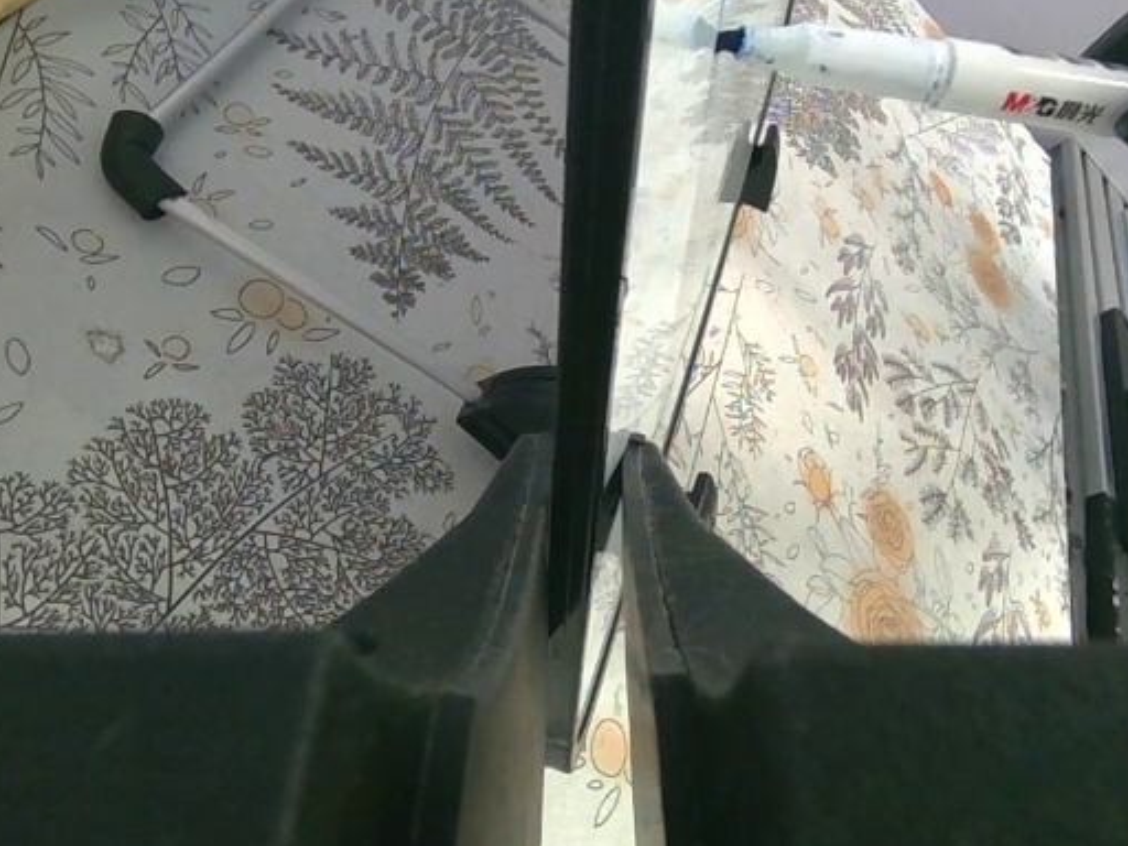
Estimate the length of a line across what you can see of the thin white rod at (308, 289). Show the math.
True size ≈ 8.7 cm
Opposite edges: (166, 200), (479, 397)
Size in the image = sqrt((479 - 166)^2 + (397 - 200)^2) = 370 px
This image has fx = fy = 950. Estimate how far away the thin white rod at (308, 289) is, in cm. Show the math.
Distance = focal length * true size / size in the image = 950 * 8.7 / 370 = 22.3 cm
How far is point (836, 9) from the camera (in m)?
0.543
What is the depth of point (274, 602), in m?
0.188
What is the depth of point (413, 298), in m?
0.246
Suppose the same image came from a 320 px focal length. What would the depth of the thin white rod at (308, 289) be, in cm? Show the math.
Distance = focal length * true size / size in the image = 320 * 8.7 / 370 = 7.5 cm
